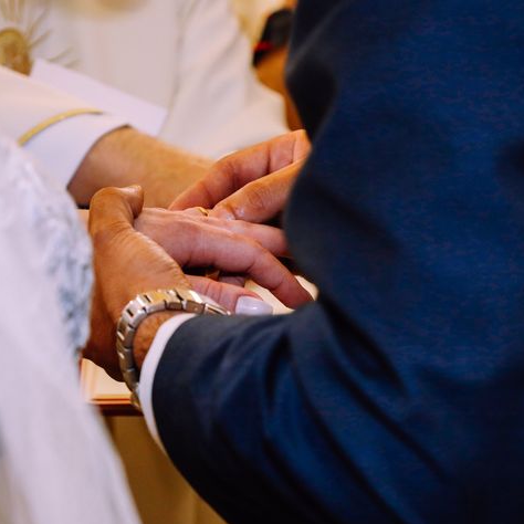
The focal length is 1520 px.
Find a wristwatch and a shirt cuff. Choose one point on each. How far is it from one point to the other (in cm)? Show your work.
Wristwatch: at (143, 313), depth ≈ 111.4 cm
Shirt cuff: at (153, 370), depth ≈ 107.7 cm
Offset in the image plane ≈ 4.0 cm
Depth offset = 111.4 − 107.7 = 3.7 cm
Straight-line distance = √(offset in the image plane² + depth offset²) = √(4.0² + 3.7²) = 5.4 cm
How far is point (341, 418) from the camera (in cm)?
97.6
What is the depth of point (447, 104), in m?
0.94
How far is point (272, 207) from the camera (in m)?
1.37
